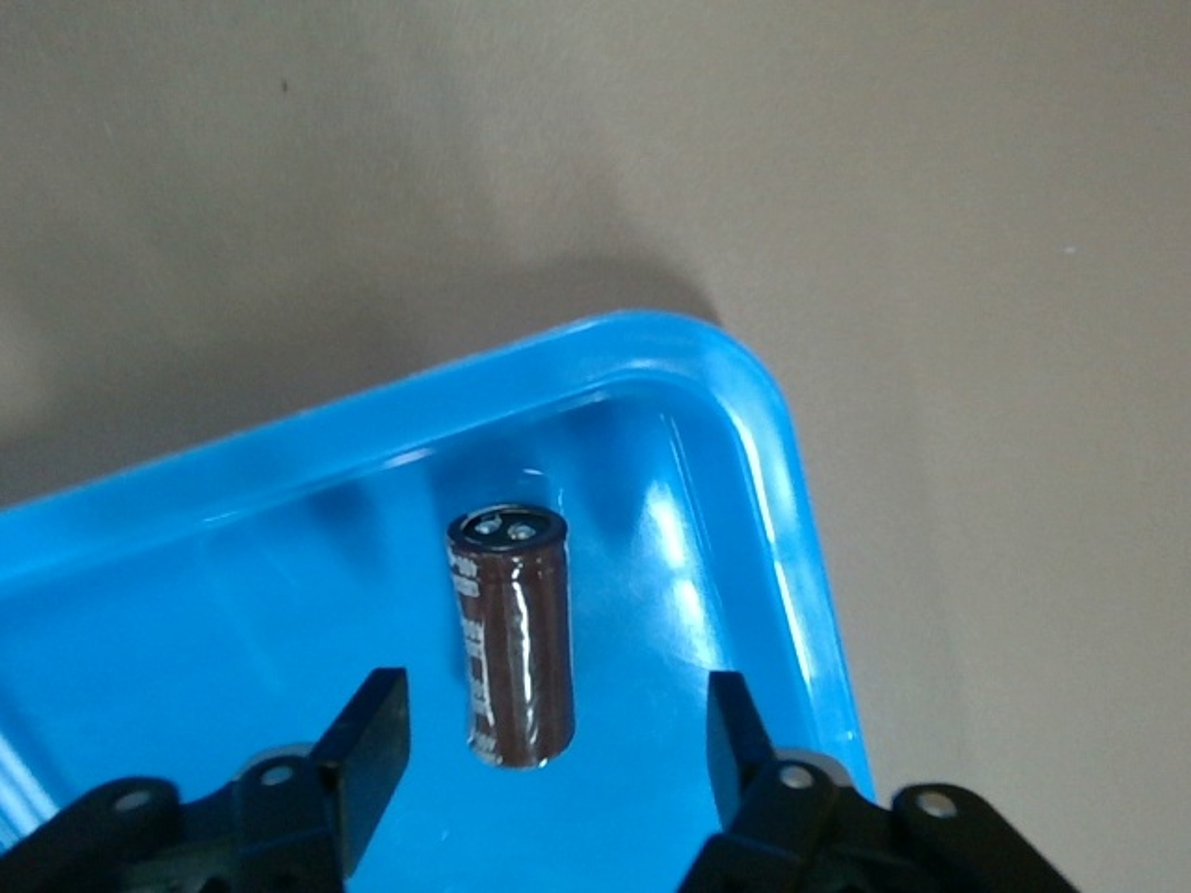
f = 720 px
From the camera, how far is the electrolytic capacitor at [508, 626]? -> Its depth is about 6.7 inches.
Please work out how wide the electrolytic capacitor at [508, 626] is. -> Just about 1.0 inches.
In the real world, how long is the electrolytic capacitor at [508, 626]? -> Probably 2.6 inches.
